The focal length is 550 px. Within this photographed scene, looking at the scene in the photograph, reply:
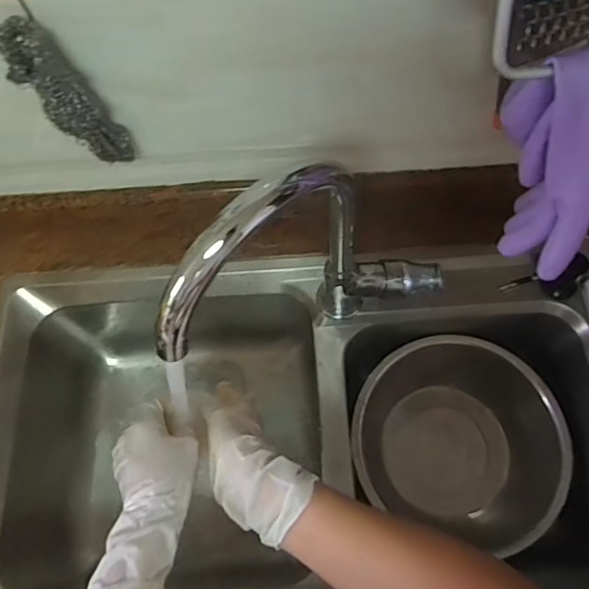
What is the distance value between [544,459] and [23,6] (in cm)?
72.7

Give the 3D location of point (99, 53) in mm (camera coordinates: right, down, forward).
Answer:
(-170, -212, 477)

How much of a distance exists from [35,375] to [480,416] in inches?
23.42

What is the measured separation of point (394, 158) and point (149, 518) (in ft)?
1.494

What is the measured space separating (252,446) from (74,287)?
35.7cm

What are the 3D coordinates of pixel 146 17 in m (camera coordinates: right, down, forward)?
(-0.121, -0.227, 0.444)

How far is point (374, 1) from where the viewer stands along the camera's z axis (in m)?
0.453

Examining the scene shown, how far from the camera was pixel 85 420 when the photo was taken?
794mm

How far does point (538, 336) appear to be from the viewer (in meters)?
0.770

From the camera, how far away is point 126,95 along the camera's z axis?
1.738 feet

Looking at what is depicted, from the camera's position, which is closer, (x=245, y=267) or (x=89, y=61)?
(x=89, y=61)

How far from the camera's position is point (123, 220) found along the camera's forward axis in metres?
0.687

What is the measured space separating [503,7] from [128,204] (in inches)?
19.80

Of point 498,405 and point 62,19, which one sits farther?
point 498,405

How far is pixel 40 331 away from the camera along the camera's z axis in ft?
2.367

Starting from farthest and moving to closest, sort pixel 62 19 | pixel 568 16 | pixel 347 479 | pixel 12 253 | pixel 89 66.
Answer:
pixel 12 253
pixel 347 479
pixel 89 66
pixel 62 19
pixel 568 16

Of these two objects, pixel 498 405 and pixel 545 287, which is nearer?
pixel 545 287

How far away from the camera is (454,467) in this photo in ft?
2.507

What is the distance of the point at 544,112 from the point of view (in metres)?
0.337

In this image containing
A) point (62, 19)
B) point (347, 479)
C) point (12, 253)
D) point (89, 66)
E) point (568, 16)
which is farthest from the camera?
point (12, 253)

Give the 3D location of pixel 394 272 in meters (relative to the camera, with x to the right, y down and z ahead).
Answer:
(0.112, -0.026, 0.611)

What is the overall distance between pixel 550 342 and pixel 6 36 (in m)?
0.709

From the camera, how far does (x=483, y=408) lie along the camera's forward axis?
781mm
